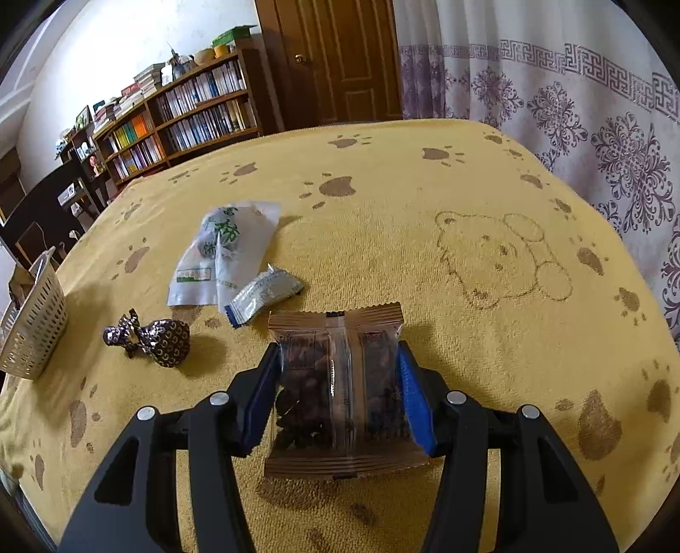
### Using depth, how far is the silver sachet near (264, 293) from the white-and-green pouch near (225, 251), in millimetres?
51

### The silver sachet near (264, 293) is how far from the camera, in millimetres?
153

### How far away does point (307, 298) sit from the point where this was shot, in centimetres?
16.4

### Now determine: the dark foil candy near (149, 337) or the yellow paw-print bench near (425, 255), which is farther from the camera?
yellow paw-print bench

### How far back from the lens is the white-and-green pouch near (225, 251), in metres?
0.175

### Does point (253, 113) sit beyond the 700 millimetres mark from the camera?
Yes

